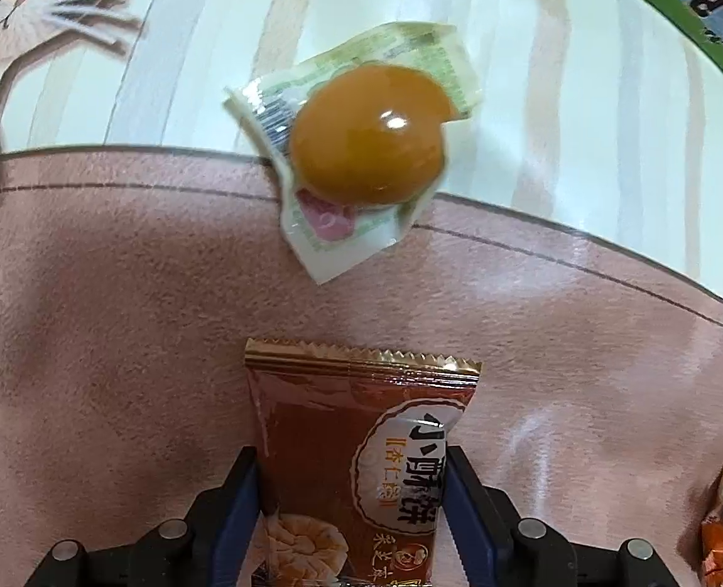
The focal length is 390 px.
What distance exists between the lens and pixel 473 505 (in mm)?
78

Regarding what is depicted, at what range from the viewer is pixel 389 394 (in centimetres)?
9.3

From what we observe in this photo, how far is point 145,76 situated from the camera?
9.0 centimetres

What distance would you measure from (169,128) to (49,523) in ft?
0.527

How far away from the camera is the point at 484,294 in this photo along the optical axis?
0.348 feet

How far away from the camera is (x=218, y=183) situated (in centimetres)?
9.9

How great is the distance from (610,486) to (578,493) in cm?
1.7

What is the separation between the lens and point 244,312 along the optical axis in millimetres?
101

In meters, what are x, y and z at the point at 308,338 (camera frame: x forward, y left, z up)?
(0.104, 0.015, -0.012)

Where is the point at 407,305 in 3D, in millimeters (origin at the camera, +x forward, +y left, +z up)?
(105, -12, -3)

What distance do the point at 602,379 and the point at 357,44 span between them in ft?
0.418

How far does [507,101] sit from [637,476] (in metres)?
0.149

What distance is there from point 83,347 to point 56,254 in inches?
1.26

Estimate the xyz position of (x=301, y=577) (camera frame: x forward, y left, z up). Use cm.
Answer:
(9.0, 1.7, -8.3)

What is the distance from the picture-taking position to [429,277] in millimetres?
105

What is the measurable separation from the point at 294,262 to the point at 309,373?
0.099ft

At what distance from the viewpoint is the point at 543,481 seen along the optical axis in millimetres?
111

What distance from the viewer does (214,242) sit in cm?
9.9
